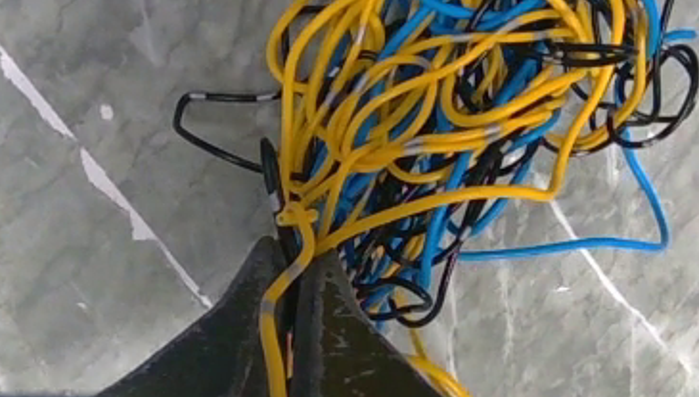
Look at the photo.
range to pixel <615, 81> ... 5.8in
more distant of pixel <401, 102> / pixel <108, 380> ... pixel <108, 380>
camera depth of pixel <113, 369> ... 6.8in
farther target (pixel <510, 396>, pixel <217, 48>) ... pixel <510, 396>
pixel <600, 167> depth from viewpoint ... 8.2in
